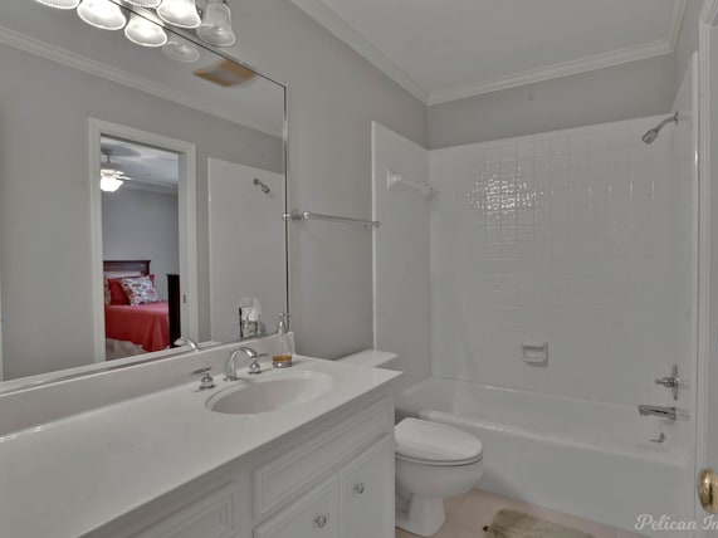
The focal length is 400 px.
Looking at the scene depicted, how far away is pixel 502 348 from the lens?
2.76 meters

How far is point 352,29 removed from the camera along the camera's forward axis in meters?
2.17

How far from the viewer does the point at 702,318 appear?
1458mm

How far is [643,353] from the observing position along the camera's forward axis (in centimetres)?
235

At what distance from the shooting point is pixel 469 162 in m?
2.85

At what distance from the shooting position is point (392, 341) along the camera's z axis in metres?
2.55

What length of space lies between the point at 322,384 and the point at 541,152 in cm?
212

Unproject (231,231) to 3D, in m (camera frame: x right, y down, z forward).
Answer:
(-0.50, -0.15, 1.61)

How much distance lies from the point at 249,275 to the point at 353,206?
81 cm

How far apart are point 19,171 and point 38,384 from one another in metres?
0.54

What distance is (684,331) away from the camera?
6.05 feet

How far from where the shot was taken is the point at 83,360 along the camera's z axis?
1158 mm

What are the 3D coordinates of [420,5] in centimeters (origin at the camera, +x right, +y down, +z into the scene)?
(30, -129, 196)

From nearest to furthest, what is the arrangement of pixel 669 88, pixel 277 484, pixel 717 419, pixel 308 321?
1. pixel 277 484
2. pixel 717 419
3. pixel 308 321
4. pixel 669 88

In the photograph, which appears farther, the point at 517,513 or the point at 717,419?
the point at 517,513

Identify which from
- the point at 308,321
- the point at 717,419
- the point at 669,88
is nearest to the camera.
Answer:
the point at 717,419

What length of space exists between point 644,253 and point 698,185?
0.92m

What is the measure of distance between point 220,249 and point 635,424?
8.14ft

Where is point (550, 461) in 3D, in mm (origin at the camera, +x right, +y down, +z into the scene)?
(961, 968, 1988)

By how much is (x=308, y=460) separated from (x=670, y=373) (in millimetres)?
2281

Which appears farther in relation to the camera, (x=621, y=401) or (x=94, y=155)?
(x=621, y=401)

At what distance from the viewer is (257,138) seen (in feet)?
5.63

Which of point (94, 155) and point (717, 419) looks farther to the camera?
point (717, 419)
